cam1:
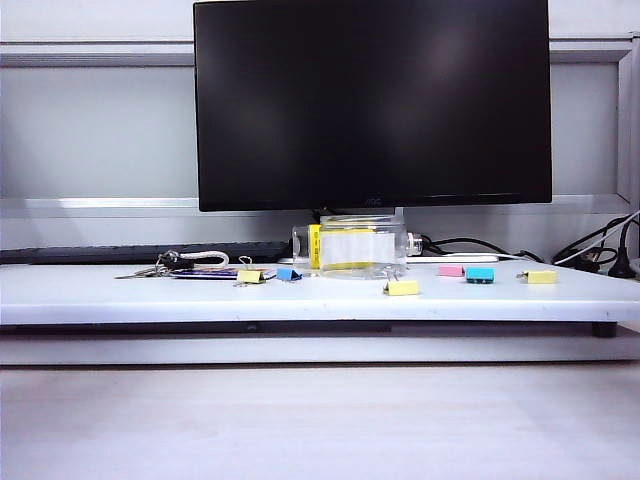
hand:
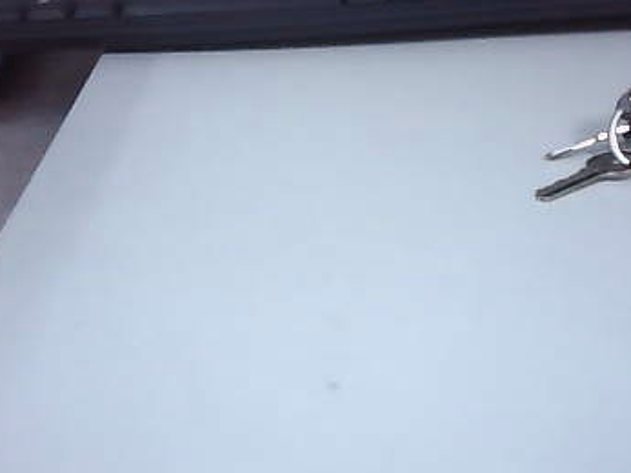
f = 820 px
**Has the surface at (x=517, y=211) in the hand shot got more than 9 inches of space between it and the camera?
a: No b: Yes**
b

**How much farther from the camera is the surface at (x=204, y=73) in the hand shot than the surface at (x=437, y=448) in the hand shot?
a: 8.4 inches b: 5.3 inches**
a

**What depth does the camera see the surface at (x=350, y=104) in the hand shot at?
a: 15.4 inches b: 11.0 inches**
a

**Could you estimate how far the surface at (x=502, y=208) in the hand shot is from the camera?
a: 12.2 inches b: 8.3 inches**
a

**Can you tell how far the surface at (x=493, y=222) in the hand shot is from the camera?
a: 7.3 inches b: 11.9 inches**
b

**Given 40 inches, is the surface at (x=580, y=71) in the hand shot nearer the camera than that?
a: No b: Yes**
b

